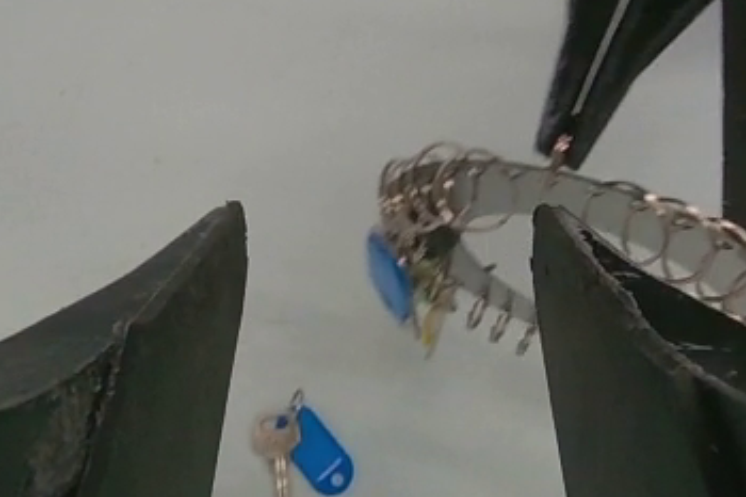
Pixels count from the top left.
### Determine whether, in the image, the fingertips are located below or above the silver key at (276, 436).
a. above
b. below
a

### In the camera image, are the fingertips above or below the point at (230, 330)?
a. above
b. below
a

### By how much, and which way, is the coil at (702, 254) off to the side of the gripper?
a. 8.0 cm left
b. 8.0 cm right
b

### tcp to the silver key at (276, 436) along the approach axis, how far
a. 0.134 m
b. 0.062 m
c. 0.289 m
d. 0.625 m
b

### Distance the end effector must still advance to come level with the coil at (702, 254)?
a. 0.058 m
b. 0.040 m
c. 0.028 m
c

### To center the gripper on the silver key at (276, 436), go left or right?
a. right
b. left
b

